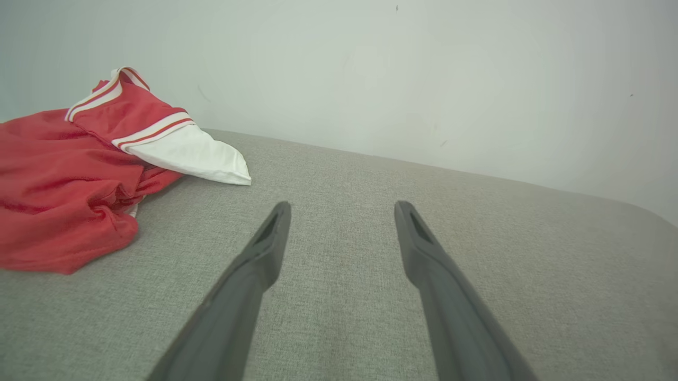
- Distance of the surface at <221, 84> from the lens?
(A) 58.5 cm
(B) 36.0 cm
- A
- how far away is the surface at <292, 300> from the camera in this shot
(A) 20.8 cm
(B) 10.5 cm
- A
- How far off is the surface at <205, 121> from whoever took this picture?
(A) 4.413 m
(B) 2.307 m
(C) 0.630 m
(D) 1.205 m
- C
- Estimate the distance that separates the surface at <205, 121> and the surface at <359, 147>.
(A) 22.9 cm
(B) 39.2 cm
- B
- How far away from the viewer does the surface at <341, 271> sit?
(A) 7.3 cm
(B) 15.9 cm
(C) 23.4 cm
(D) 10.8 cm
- C
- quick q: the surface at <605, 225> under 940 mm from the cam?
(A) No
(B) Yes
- B
